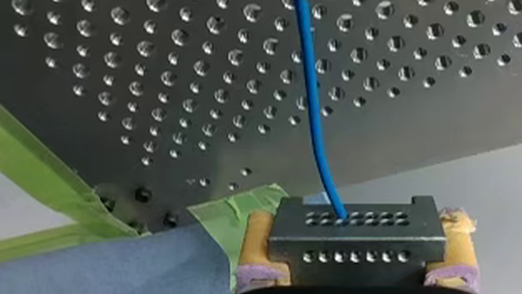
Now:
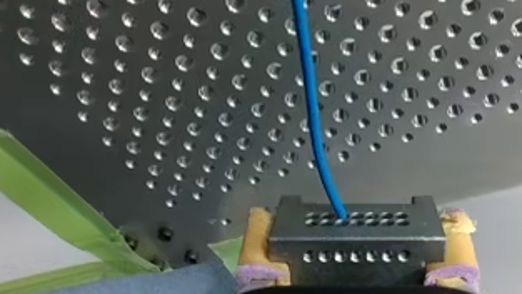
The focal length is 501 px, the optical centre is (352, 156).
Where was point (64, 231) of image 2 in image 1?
[37, 191]
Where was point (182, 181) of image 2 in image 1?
[159, 137]
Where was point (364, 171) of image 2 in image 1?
[349, 128]
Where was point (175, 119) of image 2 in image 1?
[149, 68]
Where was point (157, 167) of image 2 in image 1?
[132, 122]
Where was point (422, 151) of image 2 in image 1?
[409, 107]
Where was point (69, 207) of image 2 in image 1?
[41, 165]
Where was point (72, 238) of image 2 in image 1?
[46, 198]
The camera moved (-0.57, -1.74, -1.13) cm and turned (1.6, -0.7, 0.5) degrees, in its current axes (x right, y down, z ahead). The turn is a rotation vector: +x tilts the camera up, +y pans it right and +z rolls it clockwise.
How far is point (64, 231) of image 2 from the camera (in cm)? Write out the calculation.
Match in image 1: (37, 191)
Lens distortion: small
Corrected for the turn = (37, 191) rotated by (-1.6, 0.7, -0.5) degrees = (45, 207)
Disparity in y = 207 - 231 = -24 px
Pixels from centre = 207 - 156 = 51 px
Depth = (focal length × move down - pixels from centre × move ahead) / disparity = (501 × (-1.74) - 51 × (-1.13)) / (-24) = (-871.74 - (-57.63)) / (-24) = -814.11 / (-24) = 33.9 cm
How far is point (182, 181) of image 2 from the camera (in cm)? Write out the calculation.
Match in image 1: (159, 137)
Lens distortion: small
Corrected for the turn = (159, 137) rotated by (-1.6, 0.7, -0.5) degrees = (166, 153)
Disparity in y = 153 - 181 = -28 px
Pixels from centre = 153 - 156 = -3 px
Depth = (focal length × move down - pixels from centre × move ahead) / disparity = (501 × (-1.74) - (-3) × (-1.13)) / (-28) = (-871.74 - 3.39) / (-28) = -875.13 / (-28) = 31.3 cm
